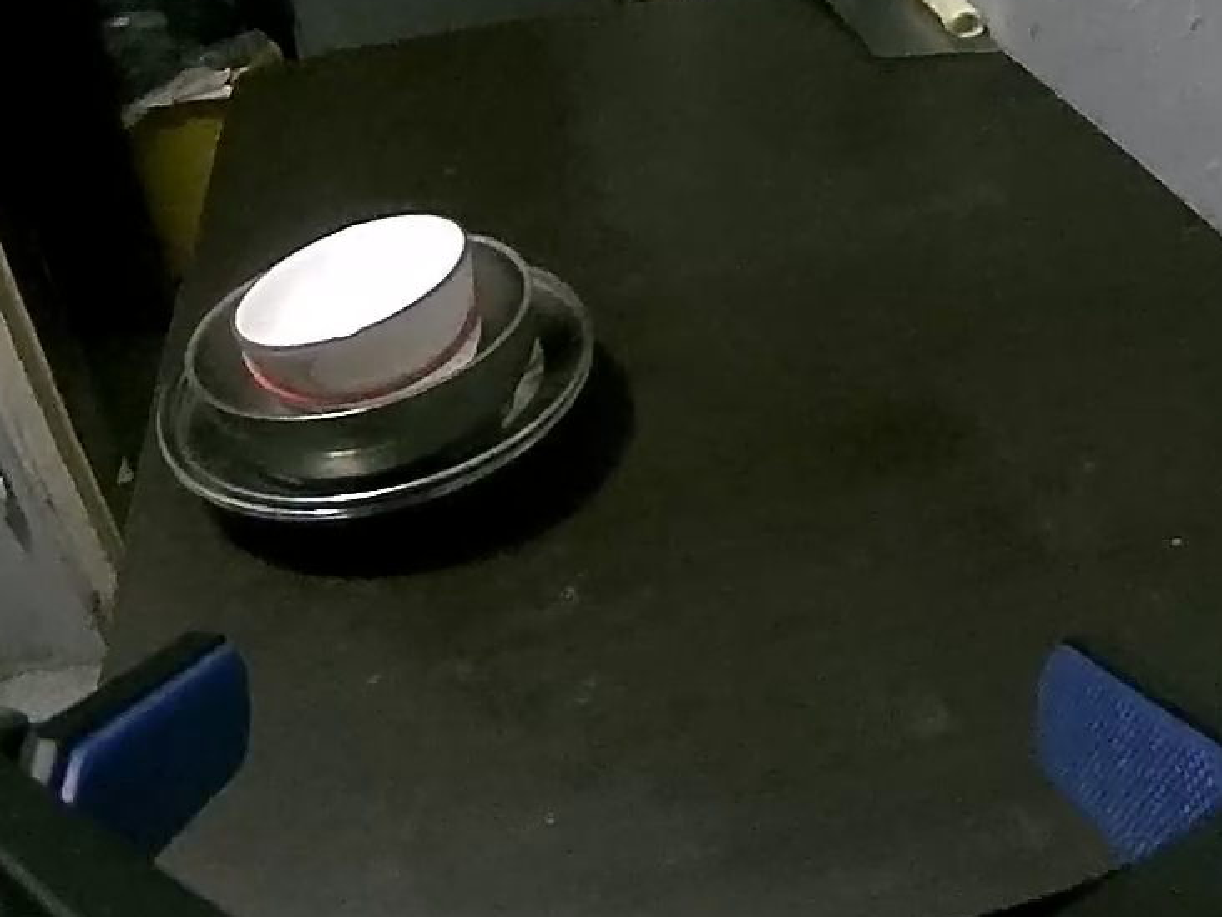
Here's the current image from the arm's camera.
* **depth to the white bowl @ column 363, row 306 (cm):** 39.3
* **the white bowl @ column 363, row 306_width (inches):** 3.2
